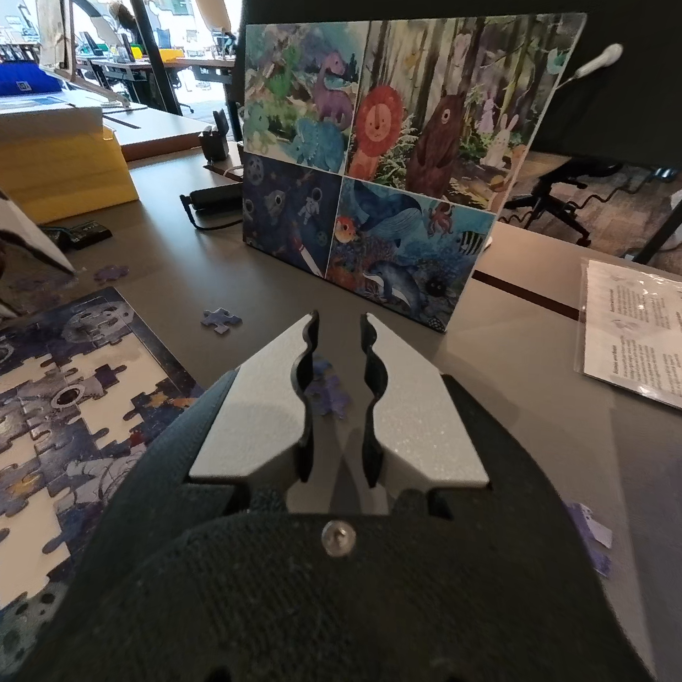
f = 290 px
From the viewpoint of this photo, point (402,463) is 67 millimetres away.
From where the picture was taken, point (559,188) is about 2248 millimetres away.
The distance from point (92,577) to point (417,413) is 73 millimetres.
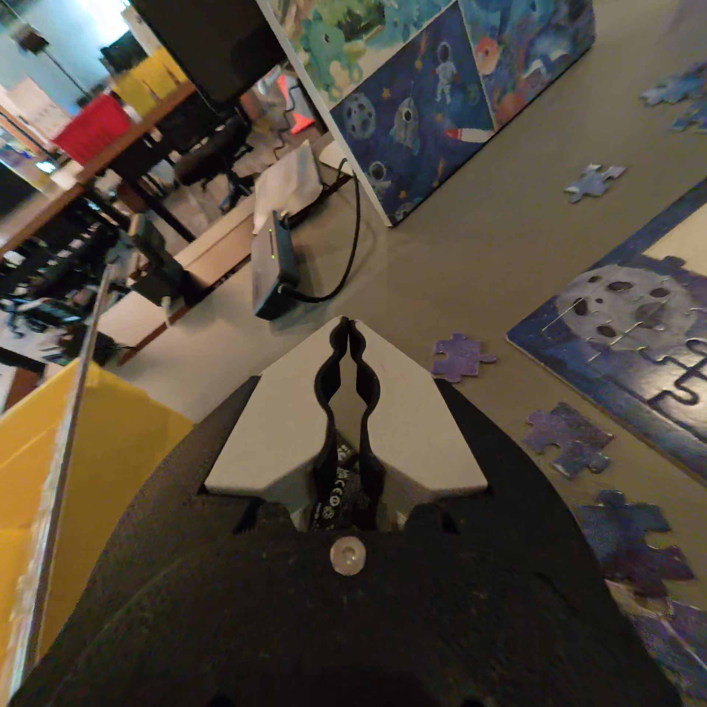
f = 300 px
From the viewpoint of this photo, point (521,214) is 243 millimetres away.
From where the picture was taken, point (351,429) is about 210 millimetres away.
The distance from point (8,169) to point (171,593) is 2315 millimetres.
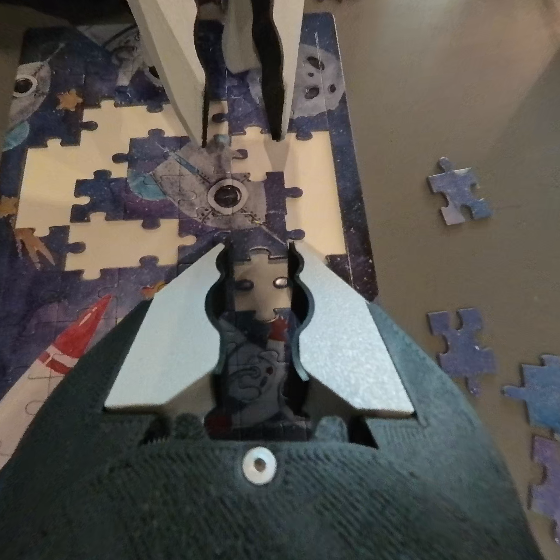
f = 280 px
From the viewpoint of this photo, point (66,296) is 144 millimetres away.
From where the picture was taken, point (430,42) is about 195 millimetres away.
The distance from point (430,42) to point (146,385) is 263 millimetres.
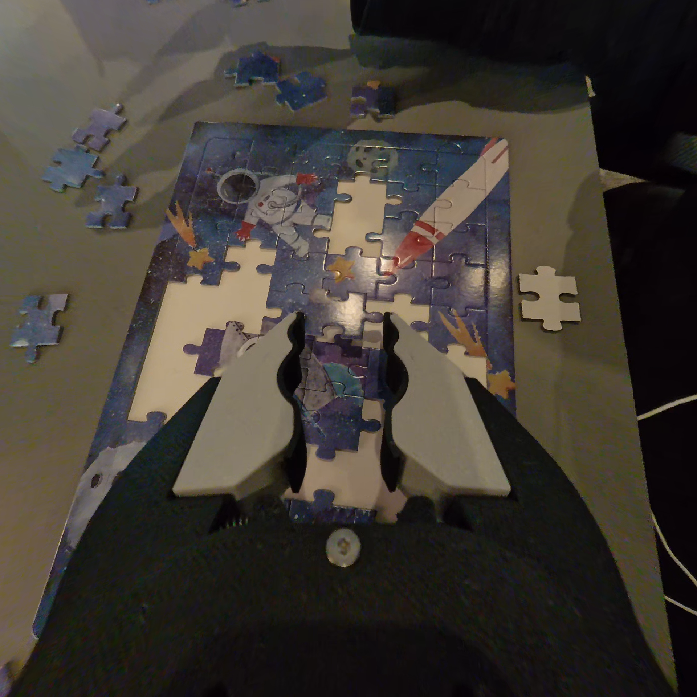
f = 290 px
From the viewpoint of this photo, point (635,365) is 160 millimetres away.
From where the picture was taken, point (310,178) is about 191 millimetres away.
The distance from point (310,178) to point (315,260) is 61 millimetres.
